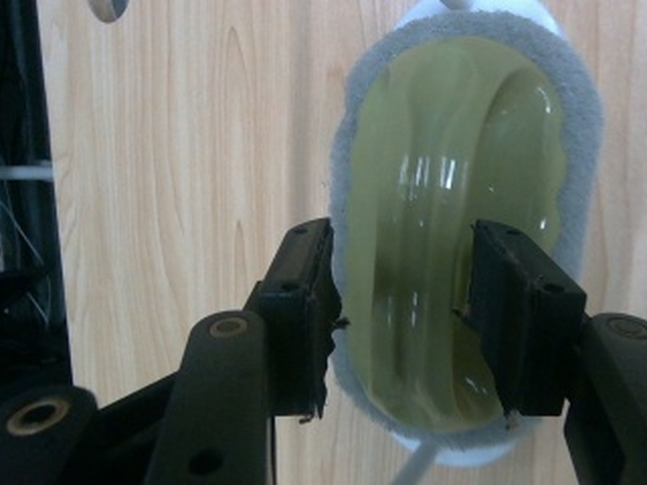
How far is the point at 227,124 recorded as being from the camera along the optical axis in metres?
0.235

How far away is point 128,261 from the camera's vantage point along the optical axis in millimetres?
305

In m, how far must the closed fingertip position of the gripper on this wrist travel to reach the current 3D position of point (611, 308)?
0.093

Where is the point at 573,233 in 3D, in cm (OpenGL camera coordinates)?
(7.6, 0.3, -12.8)

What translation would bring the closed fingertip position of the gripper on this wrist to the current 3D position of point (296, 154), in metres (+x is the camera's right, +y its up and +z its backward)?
(-0.032, 0.044, -0.102)

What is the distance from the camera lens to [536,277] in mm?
75

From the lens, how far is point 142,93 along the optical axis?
0.270 metres

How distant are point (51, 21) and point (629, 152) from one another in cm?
35.5

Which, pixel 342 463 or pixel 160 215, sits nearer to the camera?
pixel 342 463

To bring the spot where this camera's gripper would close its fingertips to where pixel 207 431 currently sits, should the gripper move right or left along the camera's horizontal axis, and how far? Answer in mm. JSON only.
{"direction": "left", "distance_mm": 34}

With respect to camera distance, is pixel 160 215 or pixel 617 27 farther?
pixel 160 215

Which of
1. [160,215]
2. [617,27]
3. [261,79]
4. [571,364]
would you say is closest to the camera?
[571,364]

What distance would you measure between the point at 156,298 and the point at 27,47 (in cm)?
134.9

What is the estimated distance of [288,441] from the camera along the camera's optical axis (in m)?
0.254

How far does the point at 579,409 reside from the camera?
0.069 metres

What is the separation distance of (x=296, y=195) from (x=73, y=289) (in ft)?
0.754

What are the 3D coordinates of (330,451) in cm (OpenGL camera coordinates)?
(0.4, -11.3, -23.6)

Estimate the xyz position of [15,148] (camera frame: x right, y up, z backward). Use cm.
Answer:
(-90.9, 27.9, -137.6)

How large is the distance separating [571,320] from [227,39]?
0.215 metres

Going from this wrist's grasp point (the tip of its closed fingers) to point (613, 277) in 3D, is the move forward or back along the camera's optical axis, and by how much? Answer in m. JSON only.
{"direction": "forward", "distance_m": 0.035}

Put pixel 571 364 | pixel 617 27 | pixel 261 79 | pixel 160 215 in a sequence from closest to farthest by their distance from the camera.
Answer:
pixel 571 364 → pixel 617 27 → pixel 261 79 → pixel 160 215

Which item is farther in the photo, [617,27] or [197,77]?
[197,77]

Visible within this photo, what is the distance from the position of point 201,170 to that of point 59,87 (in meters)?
0.149

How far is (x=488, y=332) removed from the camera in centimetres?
8.9

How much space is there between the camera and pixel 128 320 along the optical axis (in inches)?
12.41

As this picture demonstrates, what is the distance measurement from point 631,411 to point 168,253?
26.3cm

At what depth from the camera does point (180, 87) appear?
0.824 feet
